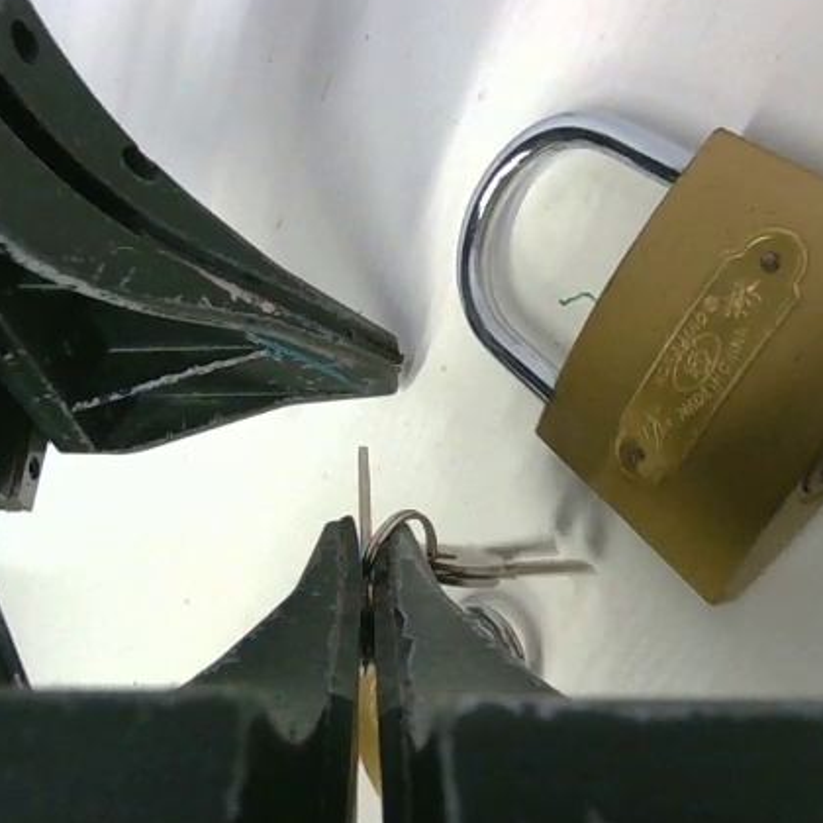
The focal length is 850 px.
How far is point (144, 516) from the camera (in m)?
0.341
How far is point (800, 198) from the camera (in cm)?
13.3
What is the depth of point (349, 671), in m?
0.083
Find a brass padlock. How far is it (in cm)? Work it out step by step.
Pixel: (784, 306)
Endpoints: (556, 451), (800, 167)
Size in the image = √((800 − 556)² + (451 − 167)²) = 374 px
Real size ≈ 6.4 cm
Depth = focal length × real size ÷ size in the image = 850 × 6.4 ÷ 374 = 14.5 cm
